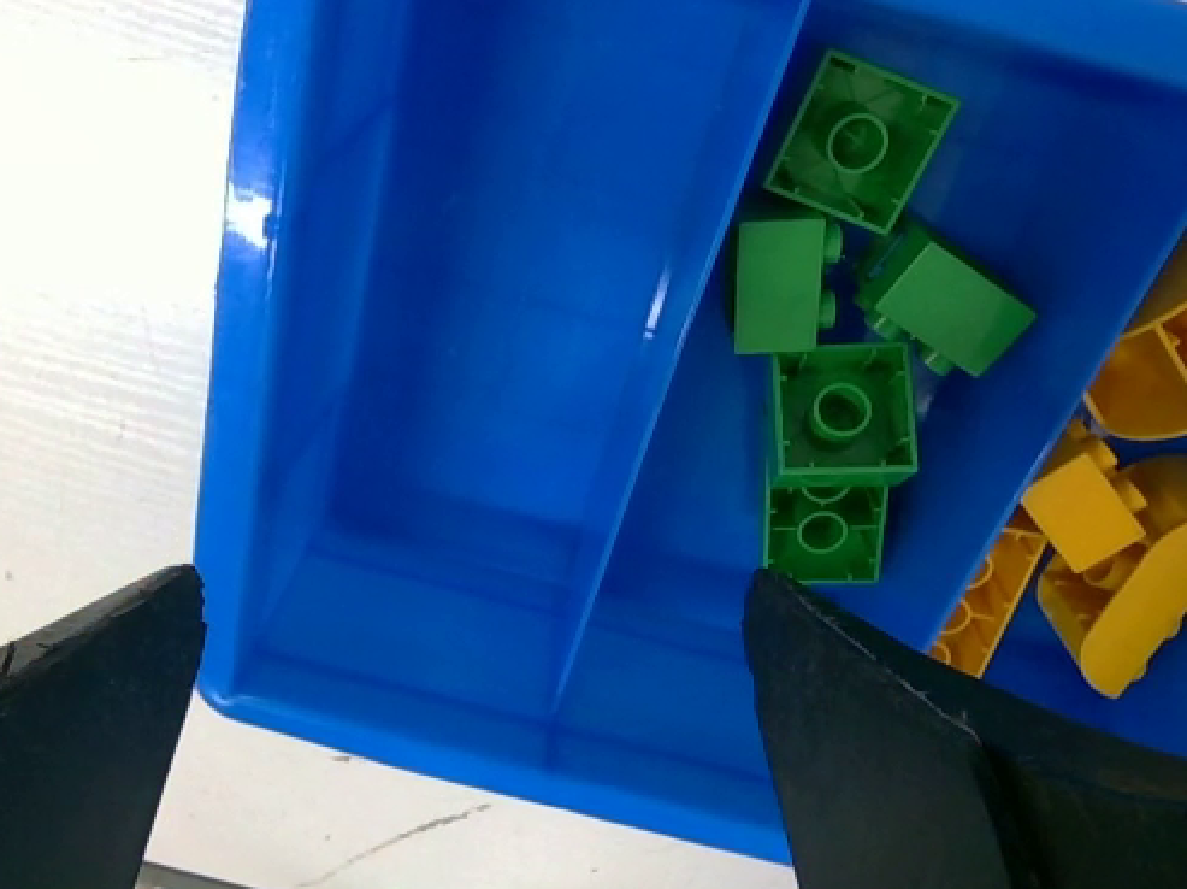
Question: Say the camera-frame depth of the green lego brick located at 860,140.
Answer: 21.4 centimeters

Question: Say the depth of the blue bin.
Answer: 29.0 centimeters

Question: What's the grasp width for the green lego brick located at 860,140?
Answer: 3.1 centimeters

